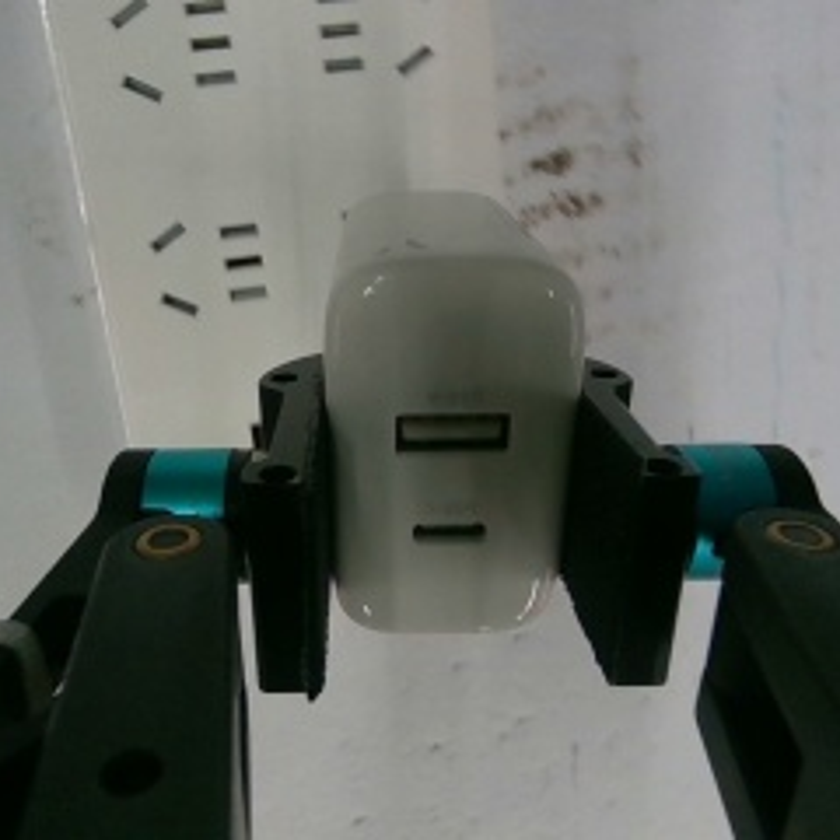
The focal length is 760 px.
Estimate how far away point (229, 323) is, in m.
0.161
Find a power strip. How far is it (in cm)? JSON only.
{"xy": [257, 113], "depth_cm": 15.0}
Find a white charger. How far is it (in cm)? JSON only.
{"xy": [453, 344], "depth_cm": 8.9}
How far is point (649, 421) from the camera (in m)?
0.208
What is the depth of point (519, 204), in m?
0.189
